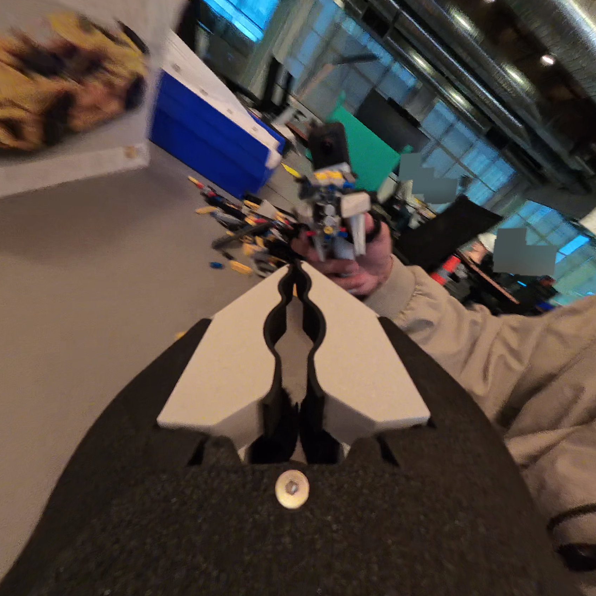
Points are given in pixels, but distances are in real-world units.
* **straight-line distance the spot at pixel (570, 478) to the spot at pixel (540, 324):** 19.3 cm.
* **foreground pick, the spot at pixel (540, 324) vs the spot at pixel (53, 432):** The spot at pixel (53, 432).
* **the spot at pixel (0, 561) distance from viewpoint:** 11.1 cm.
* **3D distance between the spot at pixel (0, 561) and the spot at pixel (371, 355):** 16.0 cm.
